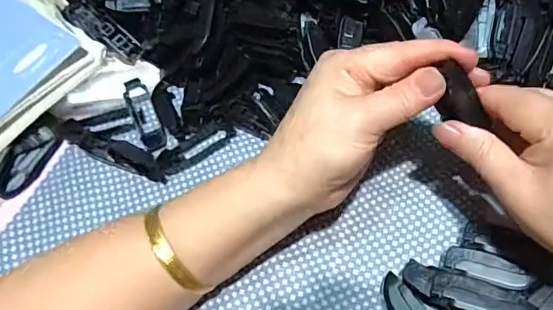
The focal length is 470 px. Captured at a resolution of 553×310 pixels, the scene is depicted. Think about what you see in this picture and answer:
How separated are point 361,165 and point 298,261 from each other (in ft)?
0.320

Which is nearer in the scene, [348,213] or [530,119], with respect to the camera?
[530,119]

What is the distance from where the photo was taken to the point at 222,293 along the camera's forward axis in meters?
0.306

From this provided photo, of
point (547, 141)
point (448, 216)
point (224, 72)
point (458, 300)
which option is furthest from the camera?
point (224, 72)

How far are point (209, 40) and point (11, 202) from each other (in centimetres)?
17.7

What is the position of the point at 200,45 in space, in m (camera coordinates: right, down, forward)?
(-0.052, -0.078, 0.349)

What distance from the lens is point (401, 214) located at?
0.303m

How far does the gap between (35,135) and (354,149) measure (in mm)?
262

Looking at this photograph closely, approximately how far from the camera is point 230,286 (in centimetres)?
30.6

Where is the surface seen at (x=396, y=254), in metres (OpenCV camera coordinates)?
(0.076, 0.063, 0.292)

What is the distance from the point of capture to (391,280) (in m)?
0.273

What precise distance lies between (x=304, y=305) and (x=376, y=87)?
13.9 centimetres

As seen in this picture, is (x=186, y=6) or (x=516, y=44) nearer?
(x=516, y=44)

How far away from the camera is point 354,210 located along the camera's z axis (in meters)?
0.314

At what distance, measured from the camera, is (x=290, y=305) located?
0.953 ft

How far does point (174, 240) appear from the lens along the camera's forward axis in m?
0.255

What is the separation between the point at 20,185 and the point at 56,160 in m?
0.027

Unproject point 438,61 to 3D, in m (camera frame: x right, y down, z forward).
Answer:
(0.081, -0.047, 0.224)

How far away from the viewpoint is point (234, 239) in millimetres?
249

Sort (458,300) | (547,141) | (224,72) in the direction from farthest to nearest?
(224,72) > (458,300) > (547,141)

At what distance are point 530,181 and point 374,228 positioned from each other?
4.76 inches

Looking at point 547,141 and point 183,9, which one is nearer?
point 547,141

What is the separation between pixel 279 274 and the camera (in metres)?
0.301
